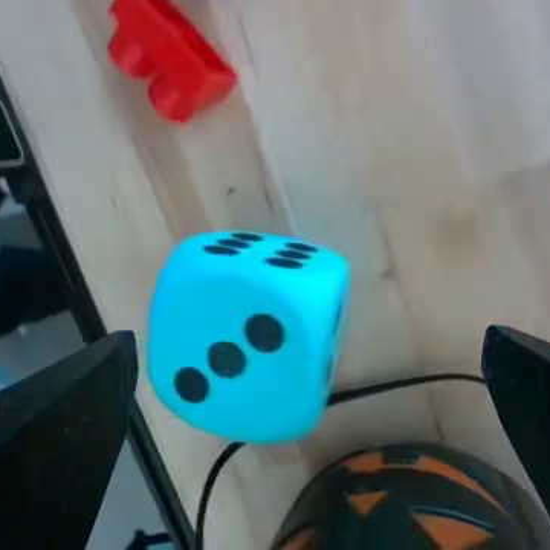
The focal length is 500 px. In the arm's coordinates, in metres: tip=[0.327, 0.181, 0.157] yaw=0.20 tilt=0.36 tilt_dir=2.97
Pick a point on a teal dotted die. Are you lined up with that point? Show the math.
Teal dotted die: pixel (252, 287)
Going straight down, the gripper lands at: (400, 243)
Gap right in the image ≈ -0.051 m
Gap up in the image ≈ -0.008 m
Image right, in the arm's axes = (cos(yaw), sin(yaw)) = (cos(0.20), sin(0.20)) = (0.980, 0.199)
Image up, in the arm's axes = (-sin(yaw), cos(yaw)) = (-0.199, 0.980)
Move = gap right × image right + gap up × image up = -0.051 × (0.980, 0.199) + (-0.008) × (-0.199, 0.980) = (-0.048, -0.018) m
Goal = tip + move = (0.327, 0.181) + (-0.048, -0.018) = (0.279, 0.163) m
Distance to move = √((-0.048)² + (-0.018)²) = 0.051 m
Lined up (within 0.02 m)? 0.051 ≥ 0.02, so no
